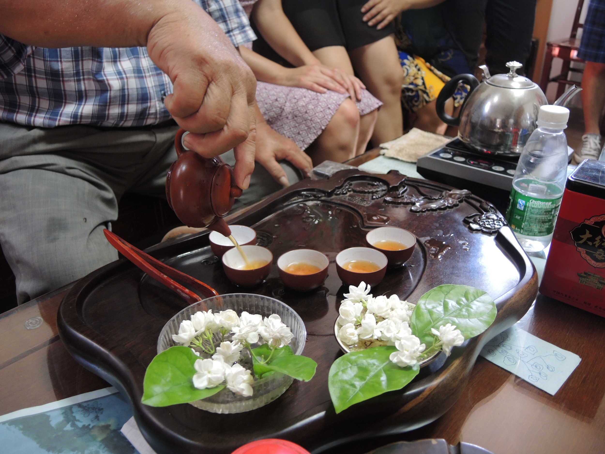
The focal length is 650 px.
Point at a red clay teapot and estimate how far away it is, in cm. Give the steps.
Position in the image: (201, 188)
Edges: (174, 137), (225, 235)
Apparent size = sqrt((225 - 174)^2 + (235 - 137)^2) = 110 px
Real size: about 12.2 cm
Depth = focal length * real size / apparent size = 650 * 12.2 / 110 = 72.1 cm
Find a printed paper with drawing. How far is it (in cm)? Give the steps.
Position in the image: (532, 358)
Edges: (488, 341), (570, 374)
Apparent size = sqrt((570 - 488)^2 + (374 - 341)^2) = 88 px
Real size: about 9.2 cm
Depth = focal length * real size / apparent size = 650 * 9.2 / 88 = 68.0 cm
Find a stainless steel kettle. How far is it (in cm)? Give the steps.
Position in the image: (497, 110)
Edges: (438, 115), (579, 89)
Apparent size = sqrt((579 - 438)^2 + (115 - 89)^2) = 143 px
Real size: about 23.1 cm
Depth = focal length * real size / apparent size = 650 * 23.1 / 143 = 105.0 cm
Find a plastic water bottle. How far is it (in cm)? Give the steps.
Position in the image: (540, 180)
Edges: (525, 250), (555, 105)
Apparent size = sqrt((555 - 525)^2 + (250 - 105)^2) = 148 px
Real size: about 19.9 cm
Depth = focal length * real size / apparent size = 650 * 19.9 / 148 = 87.4 cm
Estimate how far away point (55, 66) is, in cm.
94.2
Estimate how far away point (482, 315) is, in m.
0.590
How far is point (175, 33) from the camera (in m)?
0.741
